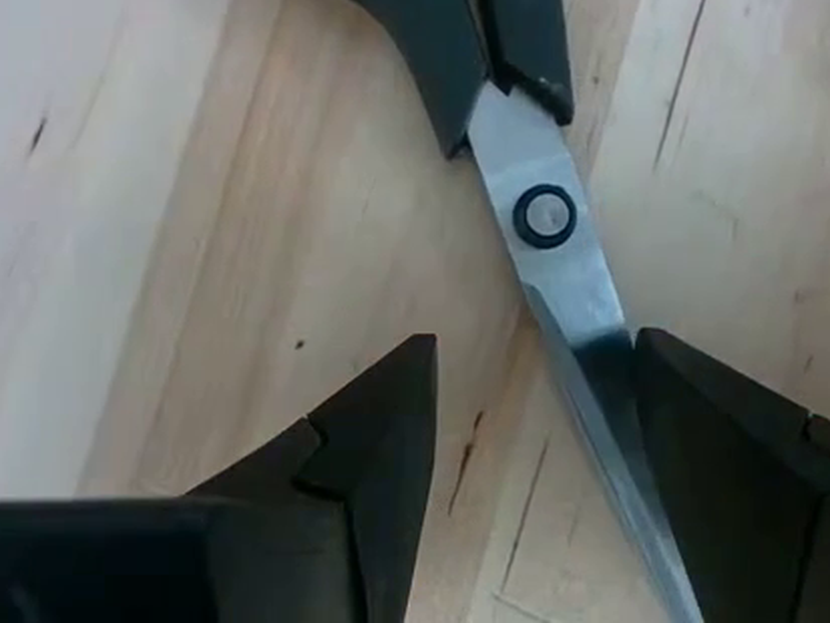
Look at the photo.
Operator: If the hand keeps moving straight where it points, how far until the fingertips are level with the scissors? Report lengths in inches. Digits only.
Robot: 0.8
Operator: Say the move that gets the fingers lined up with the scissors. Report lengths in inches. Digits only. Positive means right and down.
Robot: -0.4, -1.8
